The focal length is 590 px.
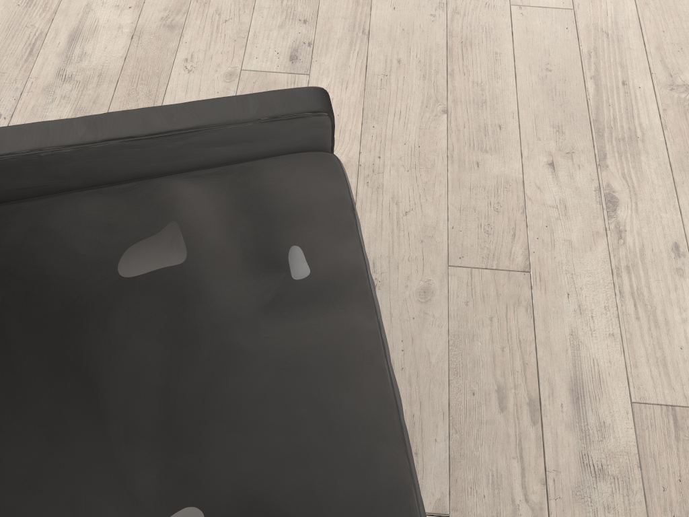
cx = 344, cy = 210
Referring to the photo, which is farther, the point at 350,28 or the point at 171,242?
the point at 350,28

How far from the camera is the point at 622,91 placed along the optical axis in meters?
1.86

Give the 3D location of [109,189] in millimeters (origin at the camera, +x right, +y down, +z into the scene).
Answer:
(-440, -40, 1113)

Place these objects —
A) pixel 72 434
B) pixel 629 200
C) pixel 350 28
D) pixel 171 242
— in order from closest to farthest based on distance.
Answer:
pixel 72 434, pixel 171 242, pixel 629 200, pixel 350 28

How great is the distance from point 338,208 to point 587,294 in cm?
83

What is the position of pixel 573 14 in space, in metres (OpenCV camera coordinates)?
(0.78, -0.67, 2.02)

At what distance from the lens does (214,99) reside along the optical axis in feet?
3.56

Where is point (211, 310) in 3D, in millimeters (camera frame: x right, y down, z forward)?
(-215, 161, 962)

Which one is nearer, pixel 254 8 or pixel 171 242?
pixel 171 242

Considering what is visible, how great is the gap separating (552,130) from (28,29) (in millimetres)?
1702

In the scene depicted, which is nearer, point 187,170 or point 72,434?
point 72,434

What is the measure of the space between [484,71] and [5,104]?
1479mm

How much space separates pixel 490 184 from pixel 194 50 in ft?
3.35

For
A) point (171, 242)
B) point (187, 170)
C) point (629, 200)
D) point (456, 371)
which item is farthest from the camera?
point (629, 200)

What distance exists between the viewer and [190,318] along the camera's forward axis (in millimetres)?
958

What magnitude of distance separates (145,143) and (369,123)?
86 centimetres

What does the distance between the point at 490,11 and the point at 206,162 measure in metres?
1.30

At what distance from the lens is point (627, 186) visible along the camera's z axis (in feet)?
5.58

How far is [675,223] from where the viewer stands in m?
1.65

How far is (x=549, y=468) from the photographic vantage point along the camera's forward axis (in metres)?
1.35

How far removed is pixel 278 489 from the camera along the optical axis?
84 cm

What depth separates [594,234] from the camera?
163 cm

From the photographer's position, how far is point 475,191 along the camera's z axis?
1.68 metres
